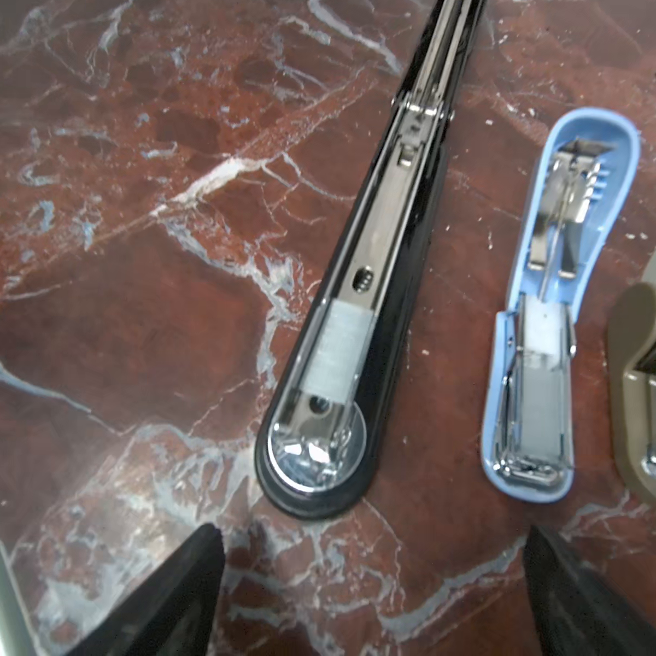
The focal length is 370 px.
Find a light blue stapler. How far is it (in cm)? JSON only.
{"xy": [589, 158], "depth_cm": 11.6}
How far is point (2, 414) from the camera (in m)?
0.117
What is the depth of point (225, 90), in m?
0.188
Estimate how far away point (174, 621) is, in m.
0.072
